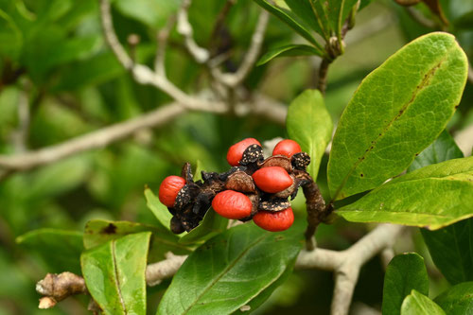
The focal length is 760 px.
the red fruit on stem at (232, 204) camera depth: 209 mm
the red fruit on stem at (232, 204) tip-to-tip length: 11 mm
the red fruit on stem at (232, 204) width: 7 mm
the fruit cluster at (240, 187) major axis length: 41 mm
measured depth of the black dried pod at (274, 204): 216 mm
the fruit cluster at (240, 187) width across: 21 mm
breadth of the green leaf at (396, 113): 26 mm
